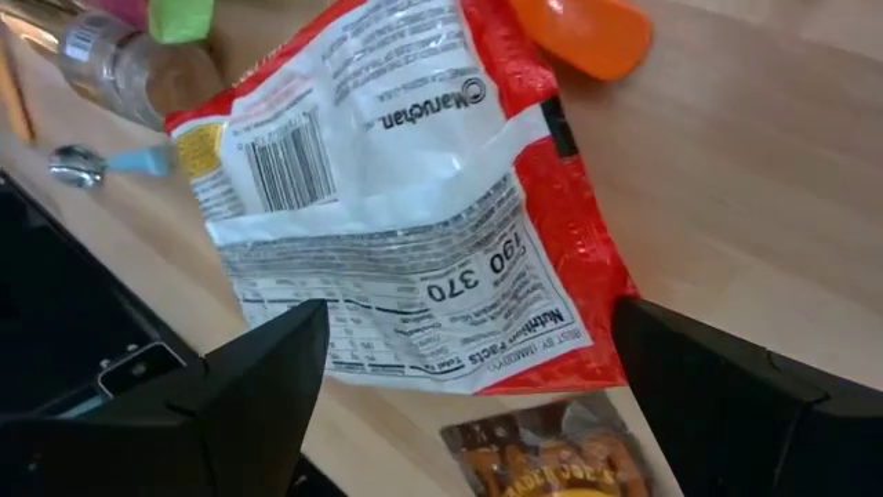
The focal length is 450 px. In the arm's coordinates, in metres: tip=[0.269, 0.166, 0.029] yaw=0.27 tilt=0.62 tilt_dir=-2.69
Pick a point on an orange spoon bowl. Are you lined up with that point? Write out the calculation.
Orange spoon bowl: at (587, 35)
Where the gripper would land if it went straight down: (482, 321)
Offset right in the image ≈ 0.005 m
Offset up in the image ≈ 0.063 m
Image right, in the arm's axes = (cos(yaw), sin(yaw)) = (cos(0.27), sin(0.27)) = (0.964, 0.267)
Image up, in the arm's axes = (-sin(yaw), cos(yaw)) = (-0.267, 0.964)
Move = offset right · image right + offset up · image up = 0.005 · (0.964, 0.267) + 0.063 · (-0.267, 0.964) = (-0.012, 0.062) m
Target = tip + move = (0.269, 0.166) + (-0.012, 0.062) = (0.257, 0.228) m
Distance to move = √((-0.012)² + 0.062²) = 0.063 m
Lined up (within 0.02 m)? 0.063 ≥ 0.02, so no
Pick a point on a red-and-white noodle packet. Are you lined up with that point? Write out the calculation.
Red-and-white noodle packet: at (415, 222)
Where the gripper would land if it went straight down: (482, 321)
Offset right in the image ≈ -0.014 m
Offset up in the image ≈ 0.026 m
Image right, in the arm's axes = (cos(yaw), sin(yaw)) = (cos(0.27), sin(0.27)) = (0.964, 0.267)
Image up, in the arm's axes = (-sin(yaw), cos(yaw)) = (-0.267, 0.964)
Move = offset right · image right + offset up · image up = -0.014 · (0.964, 0.267) + 0.026 · (-0.267, 0.964) = (-0.020, 0.021) m
Target = tip + move = (0.269, 0.166) + (-0.020, 0.021) = (0.249, 0.187) m
Distance to move = √((-0.020)² + 0.021²) = 0.029 m
Lined up (within 0.02 m)? 0.029 ≥ 0.02, so no
